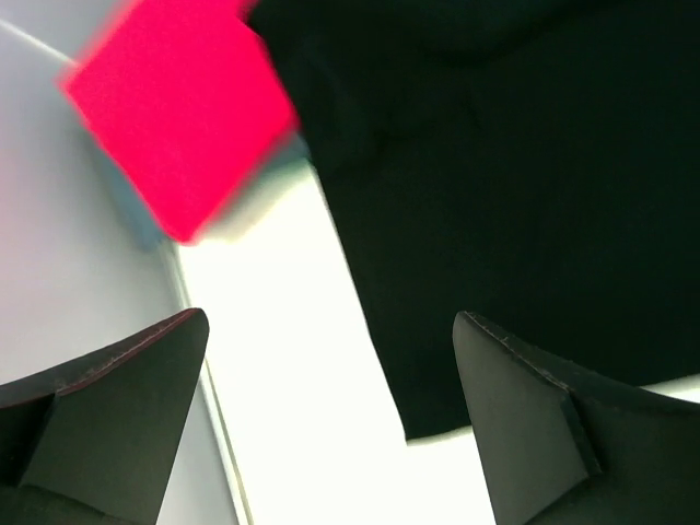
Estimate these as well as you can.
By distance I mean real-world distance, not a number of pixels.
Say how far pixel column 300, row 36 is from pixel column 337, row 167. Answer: around 10.7 cm
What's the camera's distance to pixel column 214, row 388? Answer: around 44.4 cm
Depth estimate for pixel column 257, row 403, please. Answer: around 42.2 cm
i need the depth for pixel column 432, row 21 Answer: around 34.4 cm
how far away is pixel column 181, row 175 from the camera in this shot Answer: around 36.7 cm
